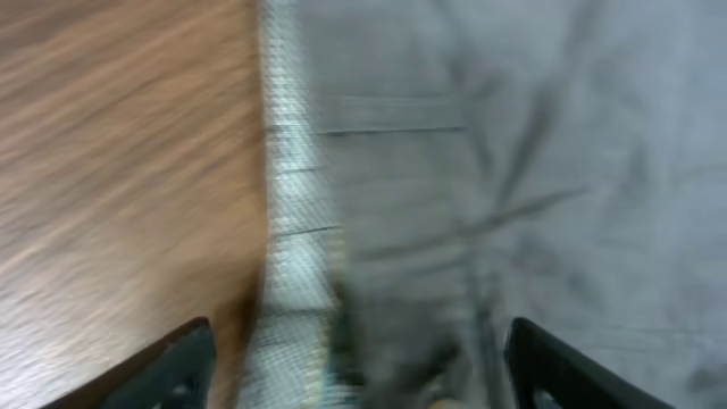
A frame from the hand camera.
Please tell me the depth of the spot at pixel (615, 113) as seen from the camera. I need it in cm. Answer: The camera is 14.5 centimeters from the spot at pixel (615, 113).
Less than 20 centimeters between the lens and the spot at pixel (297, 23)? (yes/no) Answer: Yes.
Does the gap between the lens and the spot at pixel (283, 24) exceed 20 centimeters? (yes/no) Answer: No.
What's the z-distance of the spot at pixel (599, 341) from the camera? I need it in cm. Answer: I'd estimate 13.4 centimeters.
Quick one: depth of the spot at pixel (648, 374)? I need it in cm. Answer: Roughly 13.8 centimeters.
